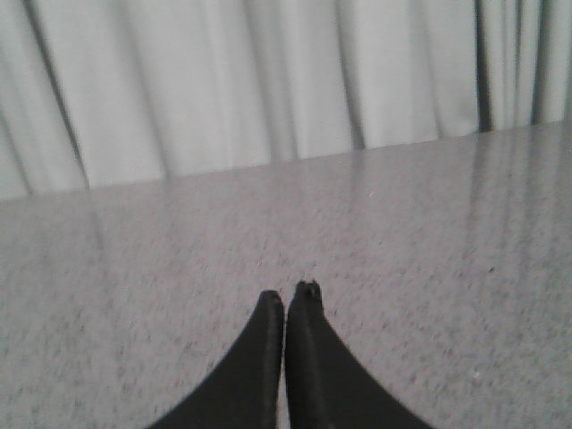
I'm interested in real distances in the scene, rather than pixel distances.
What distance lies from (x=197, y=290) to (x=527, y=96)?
28.30 inches

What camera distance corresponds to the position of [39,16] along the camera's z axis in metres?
0.526

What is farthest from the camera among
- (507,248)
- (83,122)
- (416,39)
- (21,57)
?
(416,39)

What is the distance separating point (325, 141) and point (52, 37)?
38.7 centimetres

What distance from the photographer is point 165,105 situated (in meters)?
0.622

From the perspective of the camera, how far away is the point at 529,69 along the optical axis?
0.775 m

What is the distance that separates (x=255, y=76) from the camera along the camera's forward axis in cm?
61.8

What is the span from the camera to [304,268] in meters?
0.355

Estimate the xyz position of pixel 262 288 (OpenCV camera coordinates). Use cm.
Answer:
(-1.8, 6.9, 33.2)

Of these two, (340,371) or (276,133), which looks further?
(276,133)

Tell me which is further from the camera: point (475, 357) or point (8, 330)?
point (8, 330)

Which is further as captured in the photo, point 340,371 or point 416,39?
point 416,39

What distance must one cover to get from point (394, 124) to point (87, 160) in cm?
45.6

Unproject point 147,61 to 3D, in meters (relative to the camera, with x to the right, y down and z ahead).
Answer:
(-0.188, -0.183, 0.600)

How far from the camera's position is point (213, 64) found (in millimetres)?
597

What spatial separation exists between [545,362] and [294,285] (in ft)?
0.539

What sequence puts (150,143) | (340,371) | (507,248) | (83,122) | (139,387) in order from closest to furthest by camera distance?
(340,371) → (139,387) → (507,248) → (83,122) → (150,143)

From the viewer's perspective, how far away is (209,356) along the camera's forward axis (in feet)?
0.872

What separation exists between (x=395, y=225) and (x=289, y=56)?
31.9cm

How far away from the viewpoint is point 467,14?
716 mm

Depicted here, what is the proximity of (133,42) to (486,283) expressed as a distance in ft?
1.672

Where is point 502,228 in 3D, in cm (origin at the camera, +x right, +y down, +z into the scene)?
(19.5, 2.8, 40.0)

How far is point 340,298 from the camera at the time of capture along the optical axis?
31.1cm
